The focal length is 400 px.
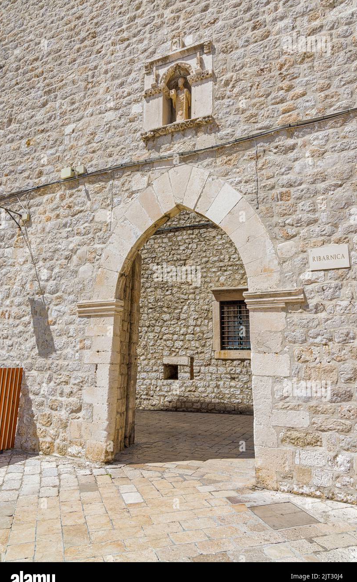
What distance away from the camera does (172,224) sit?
31.4 ft

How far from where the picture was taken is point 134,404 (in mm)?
5058

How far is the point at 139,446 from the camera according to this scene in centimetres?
508

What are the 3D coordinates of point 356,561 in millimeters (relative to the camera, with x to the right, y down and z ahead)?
(999, 1515, 2210)

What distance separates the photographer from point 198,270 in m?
9.19

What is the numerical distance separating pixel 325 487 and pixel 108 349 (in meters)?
2.52

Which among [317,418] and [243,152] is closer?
[317,418]

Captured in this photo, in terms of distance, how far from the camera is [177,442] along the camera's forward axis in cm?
541

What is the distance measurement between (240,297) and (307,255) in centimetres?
505

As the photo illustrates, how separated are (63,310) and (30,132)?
270 centimetres

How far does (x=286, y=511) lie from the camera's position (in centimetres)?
297

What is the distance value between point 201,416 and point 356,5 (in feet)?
22.5

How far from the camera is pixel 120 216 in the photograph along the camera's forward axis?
4670 mm

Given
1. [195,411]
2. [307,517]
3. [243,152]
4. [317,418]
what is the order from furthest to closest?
[195,411] → [243,152] → [317,418] → [307,517]

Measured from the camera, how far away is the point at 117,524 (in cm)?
272

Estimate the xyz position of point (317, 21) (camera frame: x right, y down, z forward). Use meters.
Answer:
(1.36, -2.64, 3.92)

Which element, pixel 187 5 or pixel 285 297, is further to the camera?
pixel 187 5

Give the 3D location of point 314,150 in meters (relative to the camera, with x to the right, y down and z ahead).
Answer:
(1.28, -1.32, 3.75)

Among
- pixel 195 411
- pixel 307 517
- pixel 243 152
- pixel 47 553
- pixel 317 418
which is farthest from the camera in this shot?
pixel 195 411

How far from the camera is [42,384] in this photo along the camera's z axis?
4.88m

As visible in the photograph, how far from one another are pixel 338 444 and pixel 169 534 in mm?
1572

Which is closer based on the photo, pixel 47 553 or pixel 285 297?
pixel 47 553

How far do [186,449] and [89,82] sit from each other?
4.91 meters
